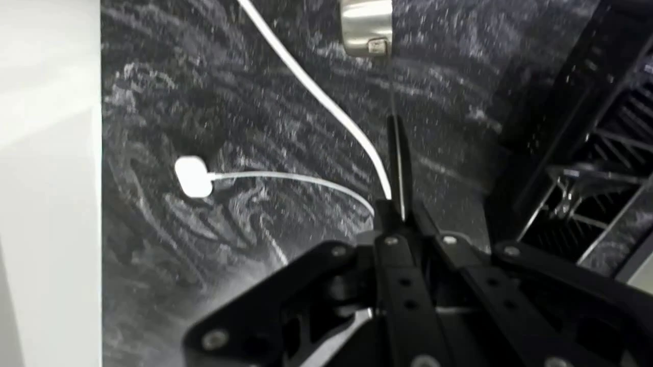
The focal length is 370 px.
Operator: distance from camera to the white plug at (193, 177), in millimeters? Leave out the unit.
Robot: 529
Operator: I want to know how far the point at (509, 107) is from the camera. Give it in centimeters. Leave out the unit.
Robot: 38.3
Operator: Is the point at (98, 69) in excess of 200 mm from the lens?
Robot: yes
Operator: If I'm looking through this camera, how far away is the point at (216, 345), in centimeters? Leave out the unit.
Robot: 8.3
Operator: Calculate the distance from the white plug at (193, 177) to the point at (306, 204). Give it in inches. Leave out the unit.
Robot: 6.5
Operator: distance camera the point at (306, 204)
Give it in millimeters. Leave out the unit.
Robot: 513
